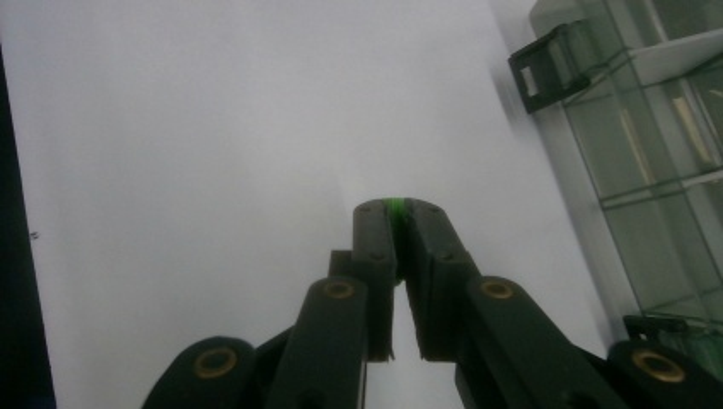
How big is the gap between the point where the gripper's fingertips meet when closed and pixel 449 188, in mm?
57

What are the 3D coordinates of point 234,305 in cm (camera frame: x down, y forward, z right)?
(4.1, 14.8, -5.1)

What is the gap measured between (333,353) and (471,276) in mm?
33

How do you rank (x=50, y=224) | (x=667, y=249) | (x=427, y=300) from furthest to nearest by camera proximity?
1. (x=50, y=224)
2. (x=667, y=249)
3. (x=427, y=300)

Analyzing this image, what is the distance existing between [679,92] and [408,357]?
0.171 meters

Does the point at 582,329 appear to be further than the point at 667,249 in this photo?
Yes

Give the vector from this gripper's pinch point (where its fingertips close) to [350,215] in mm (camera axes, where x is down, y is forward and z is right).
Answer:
(-2, 43, -13)

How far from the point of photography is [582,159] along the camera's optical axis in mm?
163

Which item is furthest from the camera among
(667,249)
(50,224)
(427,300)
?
(50,224)

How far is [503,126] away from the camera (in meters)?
0.165

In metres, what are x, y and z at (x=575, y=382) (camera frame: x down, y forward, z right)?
(0.023, 0.047, 0.028)

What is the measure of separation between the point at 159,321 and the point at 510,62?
0.590 feet

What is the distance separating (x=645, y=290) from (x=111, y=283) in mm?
213

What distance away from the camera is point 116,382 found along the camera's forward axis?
14.3 centimetres

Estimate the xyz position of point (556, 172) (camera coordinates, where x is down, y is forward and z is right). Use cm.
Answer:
(-1.4, 16.2, 8.6)

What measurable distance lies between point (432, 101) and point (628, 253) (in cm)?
10.3

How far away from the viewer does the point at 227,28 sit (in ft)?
0.544

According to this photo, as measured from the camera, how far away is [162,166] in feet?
0.510

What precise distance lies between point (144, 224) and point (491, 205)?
0.478 ft

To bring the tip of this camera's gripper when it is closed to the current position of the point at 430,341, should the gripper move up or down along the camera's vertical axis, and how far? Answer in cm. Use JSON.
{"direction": "down", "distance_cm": 2.1}

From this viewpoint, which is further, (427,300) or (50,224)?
(50,224)

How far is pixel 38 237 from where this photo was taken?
0.150 m

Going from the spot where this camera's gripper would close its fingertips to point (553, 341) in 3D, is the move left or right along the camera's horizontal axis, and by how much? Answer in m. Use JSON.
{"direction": "right", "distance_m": 0.020}

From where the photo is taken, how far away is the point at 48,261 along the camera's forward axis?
0.149 meters

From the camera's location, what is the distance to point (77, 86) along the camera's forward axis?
0.522 feet

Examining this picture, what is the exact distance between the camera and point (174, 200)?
0.504 feet
